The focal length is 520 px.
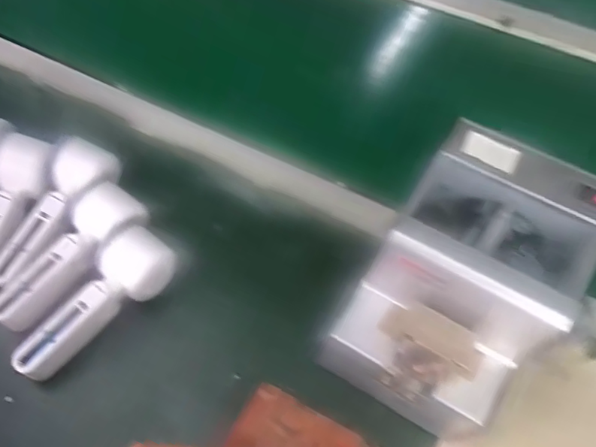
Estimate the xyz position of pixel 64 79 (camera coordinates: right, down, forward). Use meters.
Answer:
(-0.268, -0.162, 0.576)

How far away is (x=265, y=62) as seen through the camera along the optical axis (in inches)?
50.90

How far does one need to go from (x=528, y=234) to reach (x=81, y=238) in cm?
36.8

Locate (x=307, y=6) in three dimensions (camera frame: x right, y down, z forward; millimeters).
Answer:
(1, -483, 1288)

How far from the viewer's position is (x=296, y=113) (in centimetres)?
139.0

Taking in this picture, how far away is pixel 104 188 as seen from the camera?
0.460m

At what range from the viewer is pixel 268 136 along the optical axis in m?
1.371

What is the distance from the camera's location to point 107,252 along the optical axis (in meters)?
0.433

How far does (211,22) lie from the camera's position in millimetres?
1166

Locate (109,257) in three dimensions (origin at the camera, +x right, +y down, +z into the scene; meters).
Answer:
(-0.167, 0.029, 0.433)

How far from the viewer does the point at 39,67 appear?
0.577 meters

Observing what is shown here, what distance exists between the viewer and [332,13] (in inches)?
52.55

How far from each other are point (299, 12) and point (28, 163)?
3.121 ft

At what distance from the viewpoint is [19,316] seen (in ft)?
1.364
